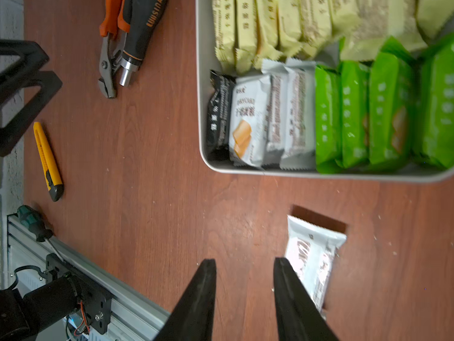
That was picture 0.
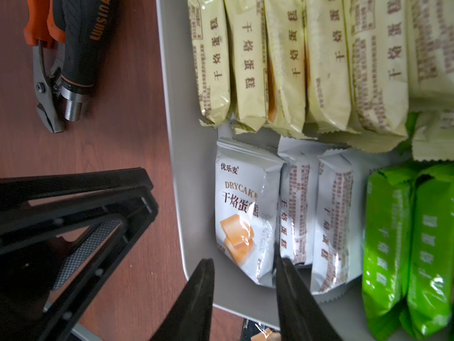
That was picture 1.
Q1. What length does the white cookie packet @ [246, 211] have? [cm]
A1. 7.4

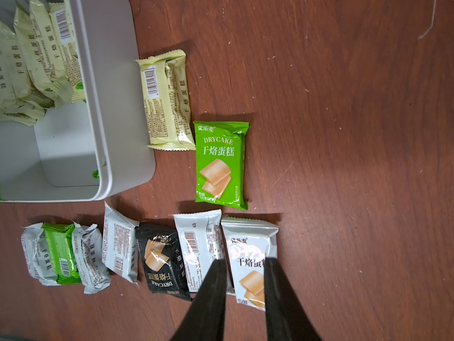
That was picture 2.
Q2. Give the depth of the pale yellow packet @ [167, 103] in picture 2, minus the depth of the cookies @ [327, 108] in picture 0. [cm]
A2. 2.6

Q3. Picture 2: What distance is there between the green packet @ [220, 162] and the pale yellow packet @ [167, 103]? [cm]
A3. 6.8

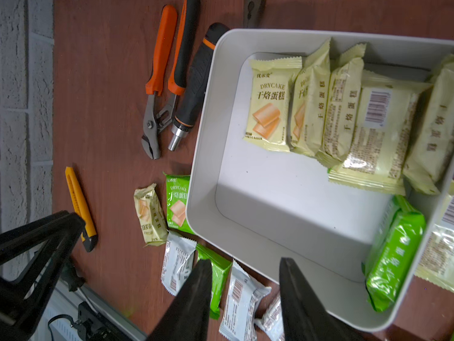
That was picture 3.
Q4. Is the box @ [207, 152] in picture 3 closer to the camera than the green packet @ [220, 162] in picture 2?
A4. Nope

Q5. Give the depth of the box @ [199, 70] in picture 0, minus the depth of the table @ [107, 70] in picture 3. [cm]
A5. -17.0

